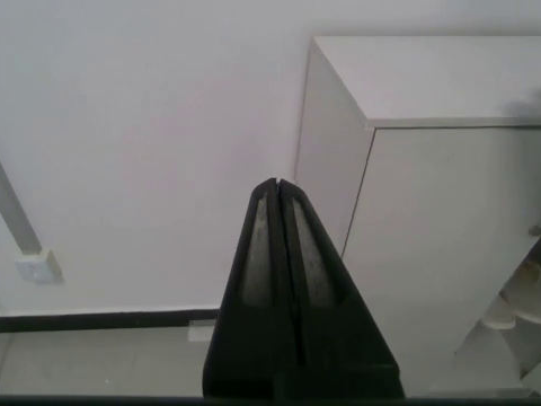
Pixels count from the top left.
distance the point at [264, 112] and the point at [194, 289]
Report lengths in cm. Roughly is fine. Say it as you would aloud.
Forty-six centimetres
Does the point at [68, 356] appear closer to the camera than the point at [248, 72] in this picture? Reply YES or NO.
NO
What is the depth separation between the point at [400, 65] and the point at [194, 289], the farther of the two, in cm? Roughly is fine. Say it as you would aloud.
Forty-three centimetres
How much distance separates the camera from the point at [264, 112], in cm? Roughly is fine. Say it as you would aloud.
Fifty-nine centimetres
What's the z-distance of the point at [405, 212] from the camera, in cm? Roughly is fine. Say it as you would aloud.
Thirty-nine centimetres
Compute the norm of the vector from the point at [405, 212] to the point at [50, 305]. Report lengths in cm. Roughly is fine. Say it as you would aloud.
Eighty-three centimetres
